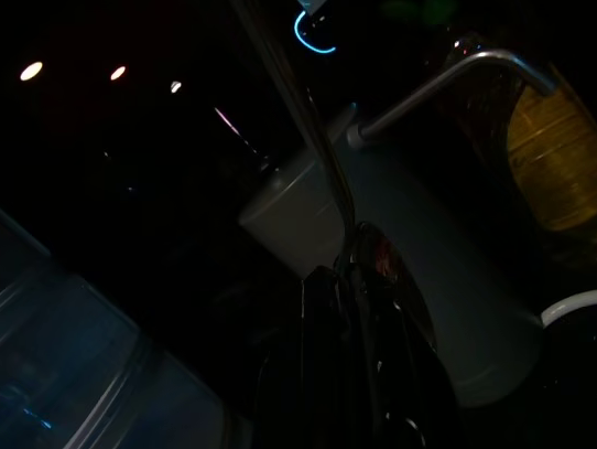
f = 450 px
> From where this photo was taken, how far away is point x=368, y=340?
0.077 m or so.
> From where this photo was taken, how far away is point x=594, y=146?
0.360 m or so.
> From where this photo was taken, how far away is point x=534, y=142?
0.365 m or so.
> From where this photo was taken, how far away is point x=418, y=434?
0.062 m or so.
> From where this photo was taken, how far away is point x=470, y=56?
0.245 m or so.
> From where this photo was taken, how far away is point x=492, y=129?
0.367 m or so.
